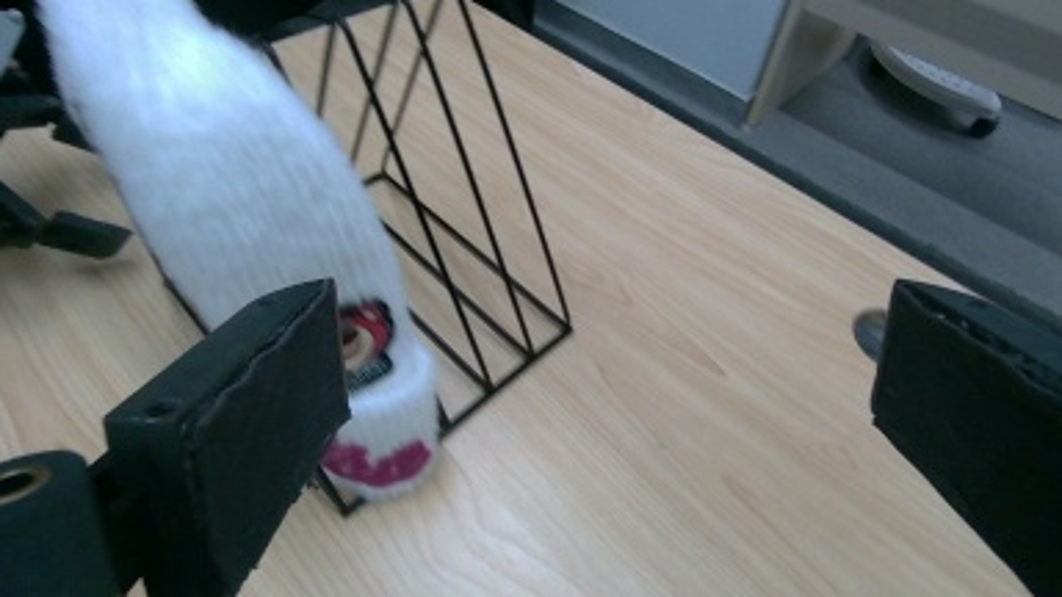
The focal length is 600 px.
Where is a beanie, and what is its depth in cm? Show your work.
Location: (214, 194)
Opposite edges: (155, 261), (340, 150)
Apparent size = √((340 − 155)² + (261 − 150)²) = 216 px
Real size ≈ 6.6 cm
Distance = focal length × real size ÷ apparent size = 600 × 6.6 ÷ 216 = 18.3 cm
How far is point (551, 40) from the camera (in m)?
1.754
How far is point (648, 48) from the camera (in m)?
1.603
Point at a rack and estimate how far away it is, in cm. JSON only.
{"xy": [449, 194], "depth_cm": 43.4}
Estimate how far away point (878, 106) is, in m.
1.646
